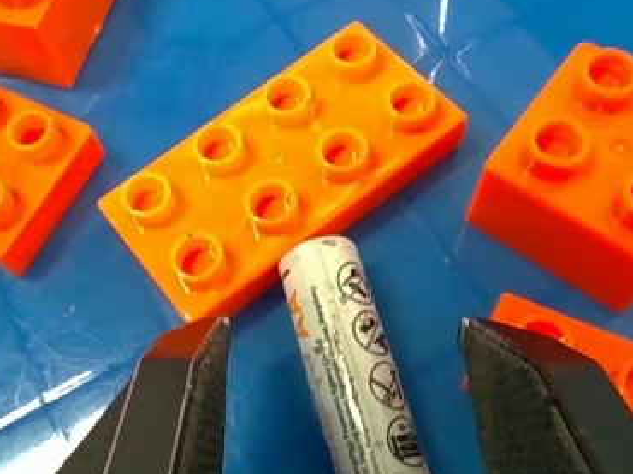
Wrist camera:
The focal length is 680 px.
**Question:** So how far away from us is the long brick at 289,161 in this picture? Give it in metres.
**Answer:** 0.126 m

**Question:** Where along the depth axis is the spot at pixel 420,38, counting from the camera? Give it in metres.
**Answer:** 0.151 m

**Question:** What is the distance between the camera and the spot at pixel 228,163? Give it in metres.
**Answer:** 0.122 m

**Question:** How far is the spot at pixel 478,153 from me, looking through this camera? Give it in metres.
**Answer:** 0.136 m

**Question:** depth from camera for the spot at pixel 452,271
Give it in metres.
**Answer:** 0.125 m

